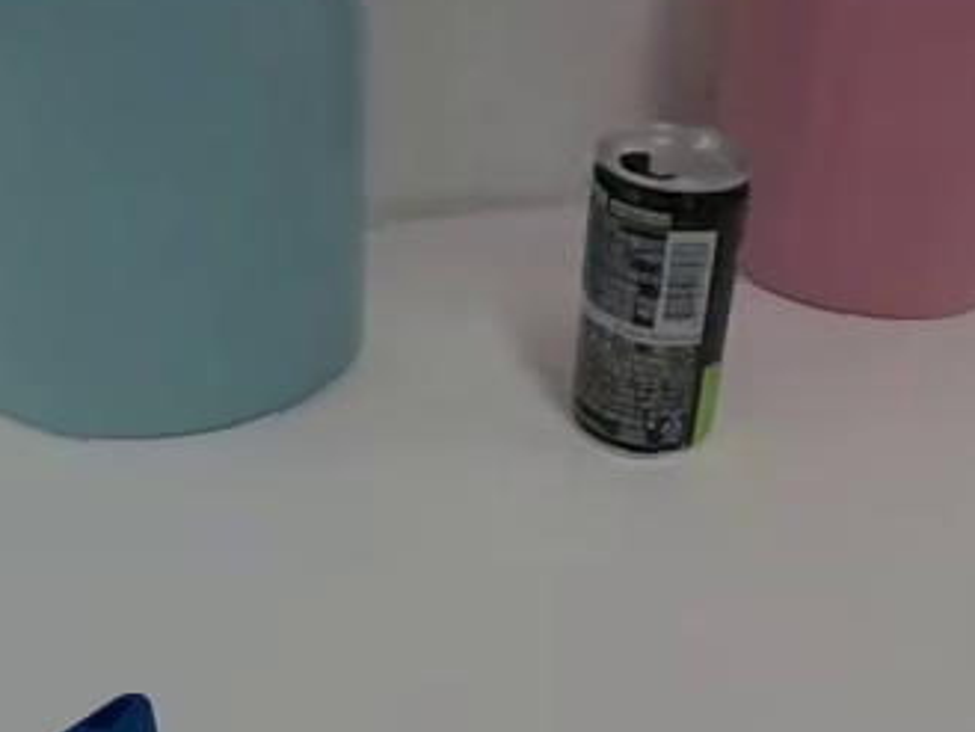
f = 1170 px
[request] I'd like to know the width of the small black aluminum can.
[reply] 5.0 cm
[request] Can you tell how far the light blue bin seen at 134,28 is from the camera?
[reply] 31.8 cm
[request] Let me know the length of the small black aluminum can.
[reply] 11.3 cm
[request] Measure how far the small black aluminum can seen at 659,288 and the pink bin seen at 926,16 are from each other.
[reply] 16.6 cm
